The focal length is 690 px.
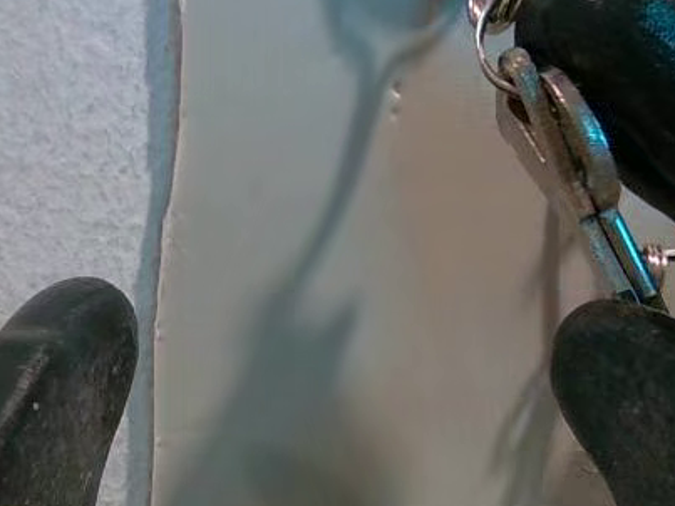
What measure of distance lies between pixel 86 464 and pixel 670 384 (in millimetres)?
68

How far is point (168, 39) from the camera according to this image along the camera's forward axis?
0.458 feet

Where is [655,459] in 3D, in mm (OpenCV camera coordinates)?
(36, 24, 79)

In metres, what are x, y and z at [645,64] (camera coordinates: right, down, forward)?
(0.043, -0.027, 0.098)

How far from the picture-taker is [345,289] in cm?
16.6

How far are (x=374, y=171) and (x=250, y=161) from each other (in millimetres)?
31

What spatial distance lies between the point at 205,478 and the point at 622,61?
126 millimetres

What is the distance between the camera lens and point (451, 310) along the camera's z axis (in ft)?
0.589

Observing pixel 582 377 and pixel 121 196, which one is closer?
pixel 582 377

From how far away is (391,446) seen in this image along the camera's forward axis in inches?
7.11

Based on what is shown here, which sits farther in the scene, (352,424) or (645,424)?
(352,424)

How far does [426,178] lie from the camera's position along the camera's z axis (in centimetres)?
16.9

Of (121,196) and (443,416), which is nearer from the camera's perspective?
(121,196)

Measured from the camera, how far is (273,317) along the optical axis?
0.525 ft

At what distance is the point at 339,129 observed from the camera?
0.515 ft

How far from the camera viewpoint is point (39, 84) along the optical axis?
132 mm

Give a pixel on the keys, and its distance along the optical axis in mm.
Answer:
(575, 173), 106 mm
